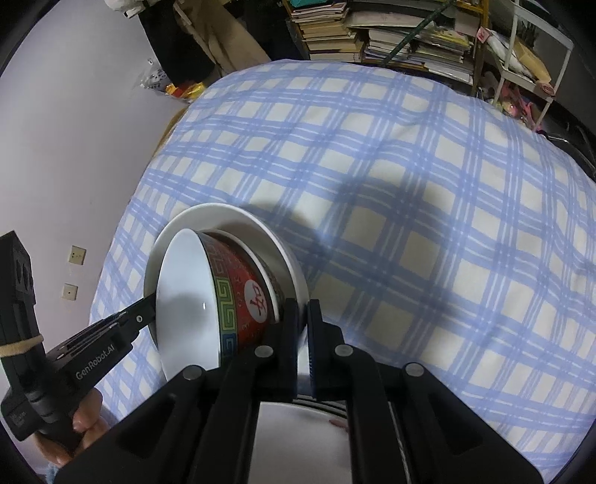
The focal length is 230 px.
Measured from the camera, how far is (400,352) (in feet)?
0.482

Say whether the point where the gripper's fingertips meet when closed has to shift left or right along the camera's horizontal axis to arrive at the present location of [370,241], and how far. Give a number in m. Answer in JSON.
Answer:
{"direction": "right", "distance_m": 0.054}

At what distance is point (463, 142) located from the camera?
0.537 ft

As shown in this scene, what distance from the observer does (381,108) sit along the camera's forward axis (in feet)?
0.653

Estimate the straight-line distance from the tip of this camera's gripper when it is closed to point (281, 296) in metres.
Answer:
0.013

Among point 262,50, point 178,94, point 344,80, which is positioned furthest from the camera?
point 178,94

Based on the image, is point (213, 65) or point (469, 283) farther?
point (213, 65)

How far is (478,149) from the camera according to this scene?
0.158m

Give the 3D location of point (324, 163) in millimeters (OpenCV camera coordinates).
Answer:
(25, -78, 205)

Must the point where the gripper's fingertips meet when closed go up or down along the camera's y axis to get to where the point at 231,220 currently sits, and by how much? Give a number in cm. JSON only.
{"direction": "up", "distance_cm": 5.5}

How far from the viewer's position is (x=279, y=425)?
0.507ft

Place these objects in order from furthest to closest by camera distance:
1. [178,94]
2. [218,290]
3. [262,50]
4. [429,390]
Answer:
[178,94]
[262,50]
[218,290]
[429,390]

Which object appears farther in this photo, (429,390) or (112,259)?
(112,259)

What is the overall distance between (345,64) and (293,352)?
13.67 inches

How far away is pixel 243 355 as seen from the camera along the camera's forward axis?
0.245ft

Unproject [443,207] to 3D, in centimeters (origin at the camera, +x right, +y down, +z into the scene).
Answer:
(11.9, -3.2, 15.9)

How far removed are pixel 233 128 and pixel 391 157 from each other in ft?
0.653

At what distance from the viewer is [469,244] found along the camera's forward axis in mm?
147

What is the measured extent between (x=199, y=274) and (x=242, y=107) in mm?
247

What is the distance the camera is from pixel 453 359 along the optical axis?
130 millimetres

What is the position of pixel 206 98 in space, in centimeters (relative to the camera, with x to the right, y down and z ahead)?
(-17.1, -27.9, 34.0)

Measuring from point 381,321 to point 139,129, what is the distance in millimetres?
1184

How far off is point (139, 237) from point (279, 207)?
0.227 meters

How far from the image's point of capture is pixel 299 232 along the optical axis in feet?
0.635

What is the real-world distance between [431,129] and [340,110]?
0.323 feet

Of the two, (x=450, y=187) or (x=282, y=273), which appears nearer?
(x=282, y=273)

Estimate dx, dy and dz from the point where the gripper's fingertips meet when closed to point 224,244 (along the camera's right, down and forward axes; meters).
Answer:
(-0.045, -0.038, 0.005)
